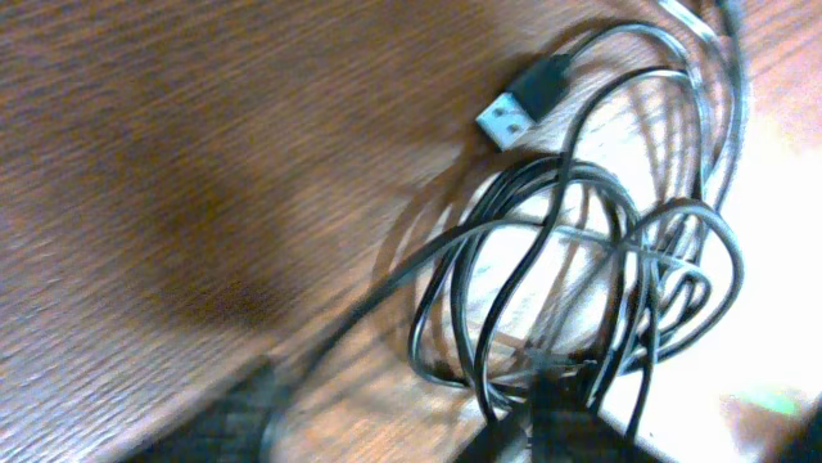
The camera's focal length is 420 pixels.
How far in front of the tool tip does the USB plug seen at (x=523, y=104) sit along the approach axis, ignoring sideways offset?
The USB plug seen at (x=523, y=104) is 5.5 centimeters ahead.

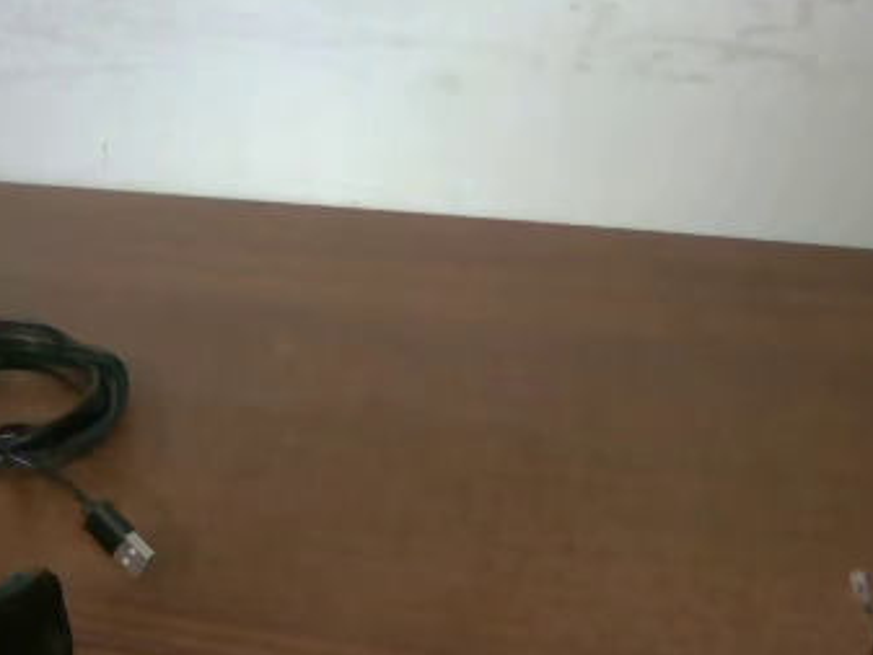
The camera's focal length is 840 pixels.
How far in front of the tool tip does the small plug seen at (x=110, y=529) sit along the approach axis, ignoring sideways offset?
The small plug seen at (x=110, y=529) is 18.9 centimeters ahead.

